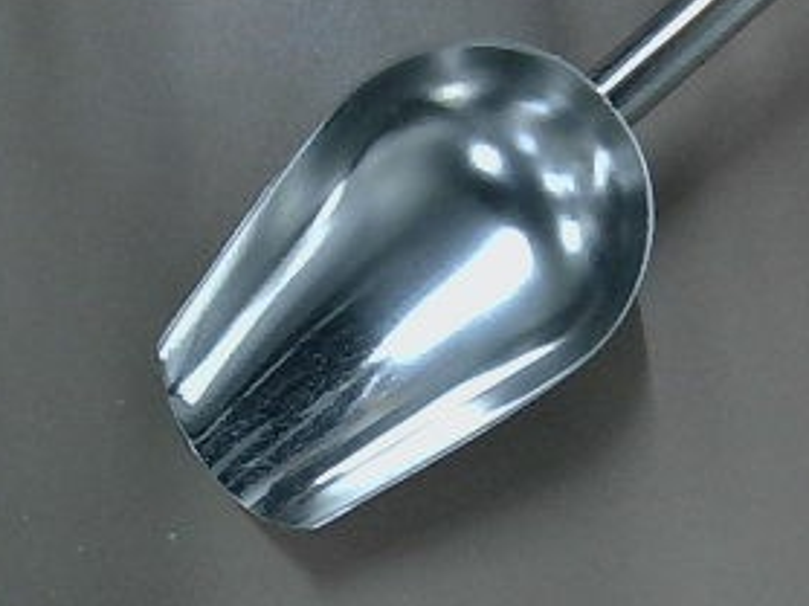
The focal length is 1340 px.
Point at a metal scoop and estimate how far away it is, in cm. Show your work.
Pixel: (445, 247)
Opposite edges: (438, 52), (645, 259)
Apparent span = √((645 - 438)² + (259 - 52)²) = 293 px
Real span ≈ 7.8 cm
Distance = focal length × real span / apparent span = 1340 × 7.8 / 293 = 35.7 cm
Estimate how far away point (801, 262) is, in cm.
38.7
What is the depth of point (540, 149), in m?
0.359
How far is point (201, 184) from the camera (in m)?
0.399
